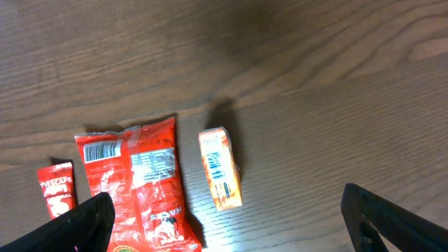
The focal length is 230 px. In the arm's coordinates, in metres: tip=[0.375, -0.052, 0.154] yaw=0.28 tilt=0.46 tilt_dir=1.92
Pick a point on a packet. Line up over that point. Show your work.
Packet: pixel (218, 163)
Where the gripper would land: (226, 167)
Error right in the picture ≈ -0.007 m
Error up in the picture ≈ 0.003 m
Picture right, in the arm's axes = (cos(yaw), sin(yaw)) = (cos(0.28), sin(0.28)) = (0.961, 0.276)
Picture up, in the arm's axes = (-sin(yaw), cos(yaw)) = (-0.276, 0.961)
Move = error right · picture right + error up · picture up = -0.007 · (0.961, 0.276) + 0.003 · (-0.276, 0.961) = (-0.008, 0.001) m
Target = tip + move = (0.375, -0.052) + (-0.008, 0.001) = (0.367, -0.051) m
Distance to move = √((-0.008)² + 0.001²) = 0.008 m
Lined up to begin with (within 0.02 m)? 0.008 < 0.02, so yes
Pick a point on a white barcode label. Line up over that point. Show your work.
White barcode label: pixel (100, 150)
Where the gripper would land: (226, 167)
Error right in the picture ≈ -0.132 m
Error up in the picture ≈ 0.011 m
Picture right, in the arm's axes = (cos(yaw), sin(yaw)) = (cos(0.28), sin(0.28)) = (0.961, 0.276)
Picture up, in the arm's axes = (-sin(yaw), cos(yaw)) = (-0.276, 0.961)
Move = error right · picture right + error up · picture up = -0.132 · (0.961, 0.276) + 0.011 · (-0.276, 0.961) = (-0.130, -0.026) m
Target = tip + move = (0.375, -0.052) + (-0.130, -0.026) = (0.245, -0.078) m
Distance to move = √((-0.130)² + (-0.026)²) = 0.133 m
Lined up to begin with (within 0.02 m)? 0.133 ≥ 0.02, so no
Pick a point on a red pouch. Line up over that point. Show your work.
Red pouch: pixel (54, 176)
Where the gripper would land: (226, 167)
Error right in the picture ≈ -0.198 m
Error up in the picture ≈ -0.020 m
Picture right, in the arm's axes = (cos(yaw), sin(yaw)) = (cos(0.28), sin(0.28)) = (0.961, 0.276)
Picture up, in the arm's axes = (-sin(yaw), cos(yaw)) = (-0.276, 0.961)
Move = error right · picture right + error up · picture up = -0.198 · (0.961, 0.276) + (-0.020) · (-0.276, 0.961) = (-0.185, -0.074) m
Target = tip + move = (0.375, -0.052) + (-0.185, -0.074) = (0.190, -0.126) m
Distance to move = √((-0.185)² + (-0.074)²) = 0.199 m
Lined up to begin with (within 0.02 m)? 0.199 ≥ 0.02, so no
